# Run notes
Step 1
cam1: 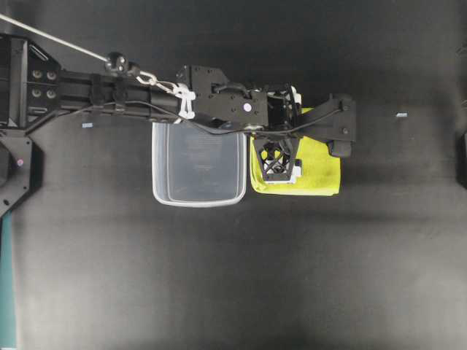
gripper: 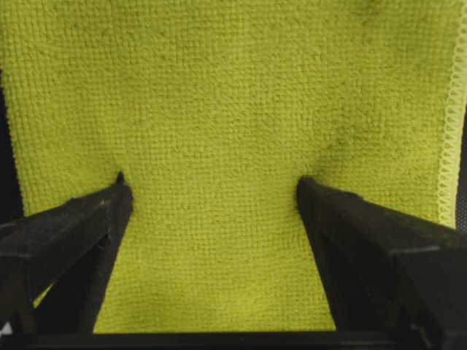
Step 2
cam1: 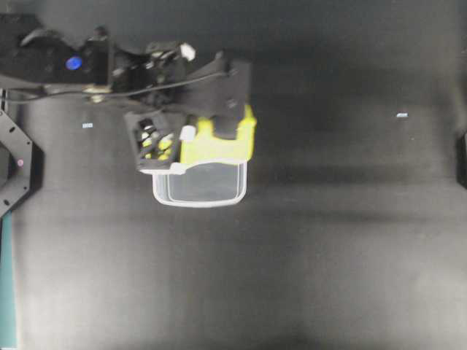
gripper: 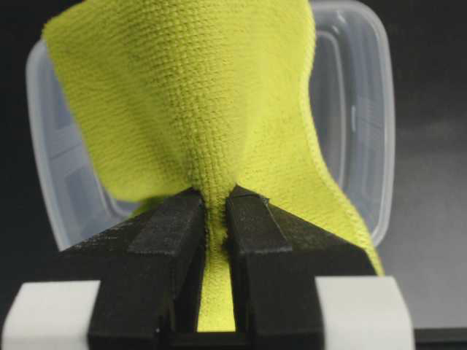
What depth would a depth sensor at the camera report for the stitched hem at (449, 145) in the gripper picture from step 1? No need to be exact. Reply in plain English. It's about 6 inches away.
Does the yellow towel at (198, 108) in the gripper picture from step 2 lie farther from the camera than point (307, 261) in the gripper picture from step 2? yes
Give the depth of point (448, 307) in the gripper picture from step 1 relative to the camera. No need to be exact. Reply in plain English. 3 inches from the camera.
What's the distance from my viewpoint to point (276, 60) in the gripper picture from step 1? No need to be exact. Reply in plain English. 6 inches, roughly.
